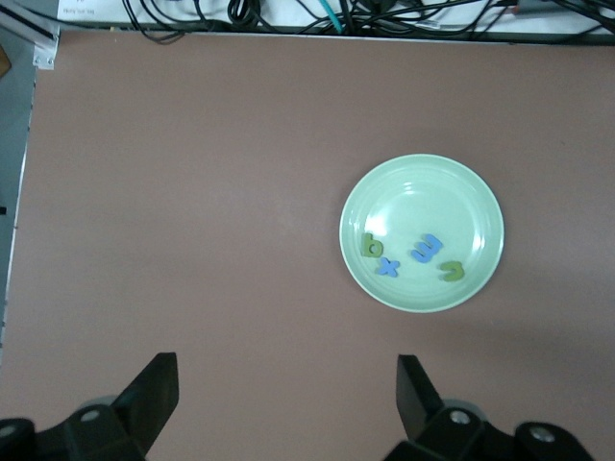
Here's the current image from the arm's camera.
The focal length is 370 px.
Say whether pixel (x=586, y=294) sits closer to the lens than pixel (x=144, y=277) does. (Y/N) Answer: Y
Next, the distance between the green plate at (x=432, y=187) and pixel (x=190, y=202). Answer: Roughly 35.6 cm in a straight line.
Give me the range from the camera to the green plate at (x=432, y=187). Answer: Close to 48.5 cm.
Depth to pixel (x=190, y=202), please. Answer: I'd say 57.5 cm.
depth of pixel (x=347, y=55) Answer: About 52.1 cm.
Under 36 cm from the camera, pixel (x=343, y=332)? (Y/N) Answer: N
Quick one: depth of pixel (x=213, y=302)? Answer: Estimated at 56.3 cm.
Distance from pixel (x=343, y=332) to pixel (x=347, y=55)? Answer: Approximately 38.8 cm.
